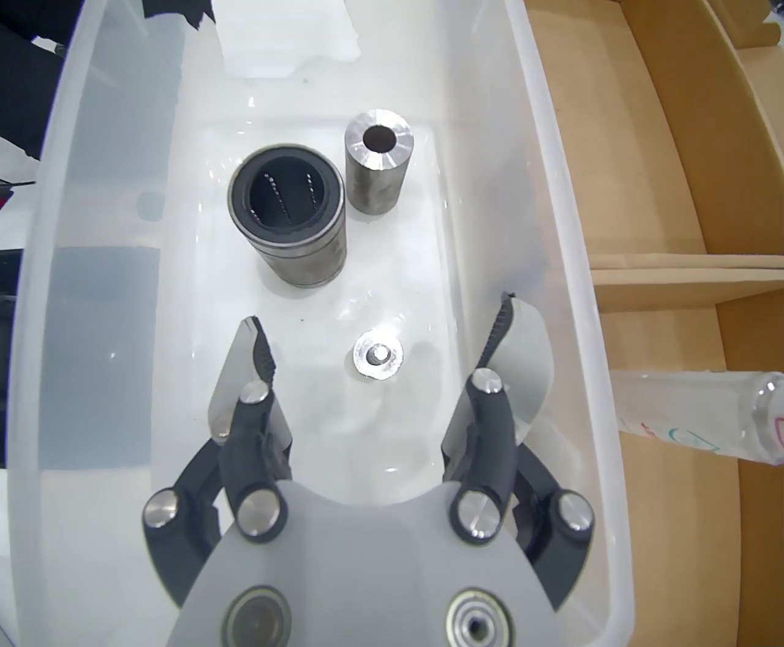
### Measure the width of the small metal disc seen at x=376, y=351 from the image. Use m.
Roughly 0.03 meters.

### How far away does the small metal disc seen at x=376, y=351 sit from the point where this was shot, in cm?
Roughly 19 centimeters.

